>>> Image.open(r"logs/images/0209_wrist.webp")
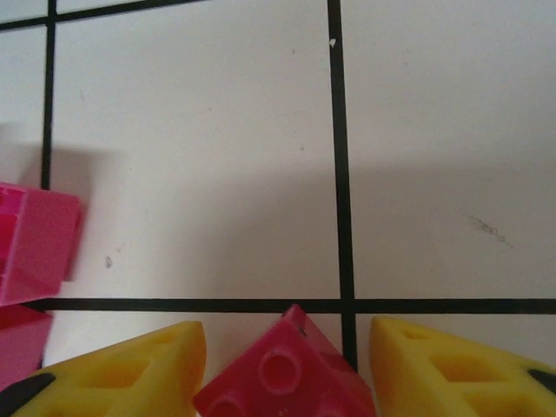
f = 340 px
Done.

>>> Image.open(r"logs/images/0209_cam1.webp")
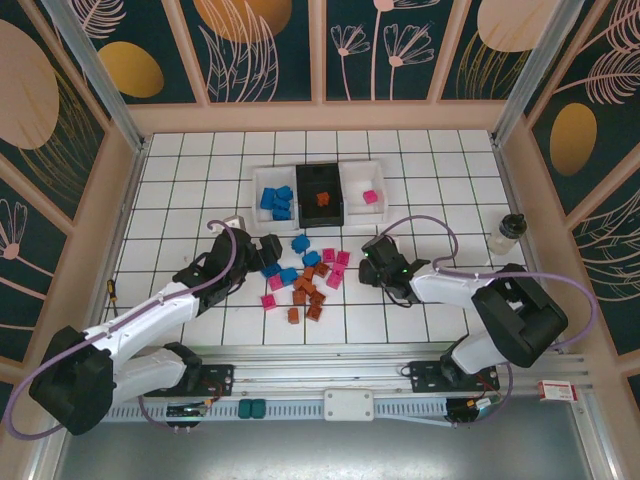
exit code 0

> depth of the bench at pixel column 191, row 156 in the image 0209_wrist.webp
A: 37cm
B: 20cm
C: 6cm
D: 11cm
D: 11cm
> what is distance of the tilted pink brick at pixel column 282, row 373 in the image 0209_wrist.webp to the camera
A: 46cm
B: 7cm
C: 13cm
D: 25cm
B: 7cm
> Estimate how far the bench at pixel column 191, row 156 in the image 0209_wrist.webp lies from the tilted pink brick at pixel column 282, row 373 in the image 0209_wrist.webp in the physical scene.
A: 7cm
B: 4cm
A: 7cm
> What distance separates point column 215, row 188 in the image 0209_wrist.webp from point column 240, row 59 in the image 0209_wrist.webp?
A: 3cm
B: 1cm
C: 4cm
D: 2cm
C: 4cm
